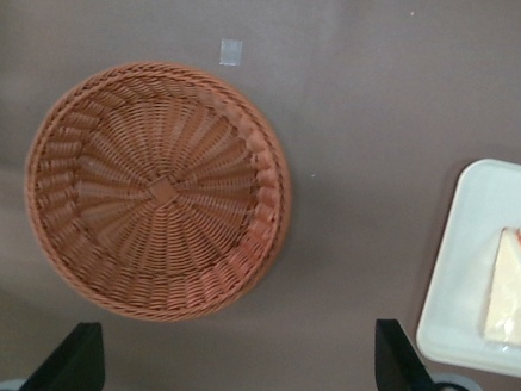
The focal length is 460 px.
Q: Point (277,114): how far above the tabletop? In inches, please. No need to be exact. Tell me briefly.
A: Its height is 0 in.
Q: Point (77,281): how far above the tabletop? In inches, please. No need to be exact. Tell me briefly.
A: It's 2 in up.
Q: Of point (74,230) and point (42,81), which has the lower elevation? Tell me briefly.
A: Point (42,81) is lower.
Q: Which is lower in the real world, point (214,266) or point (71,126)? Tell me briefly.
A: It's point (214,266).
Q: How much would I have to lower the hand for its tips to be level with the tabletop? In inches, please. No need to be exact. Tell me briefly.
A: I'd estimate 16 in.
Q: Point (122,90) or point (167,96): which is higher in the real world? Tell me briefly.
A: Point (122,90) is higher.
